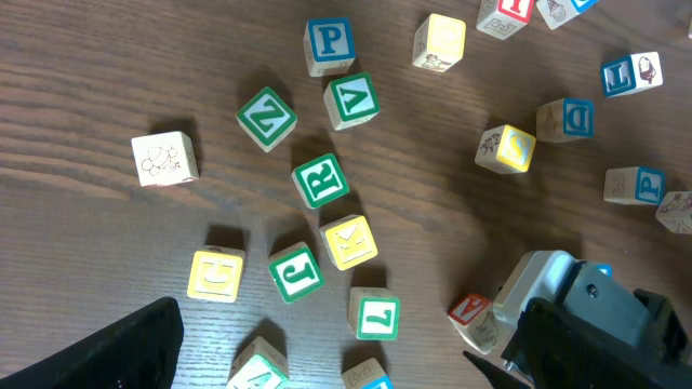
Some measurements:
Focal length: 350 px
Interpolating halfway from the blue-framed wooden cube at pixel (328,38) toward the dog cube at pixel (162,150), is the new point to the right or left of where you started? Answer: left
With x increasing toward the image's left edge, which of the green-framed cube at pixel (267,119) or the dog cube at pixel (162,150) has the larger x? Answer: the dog cube
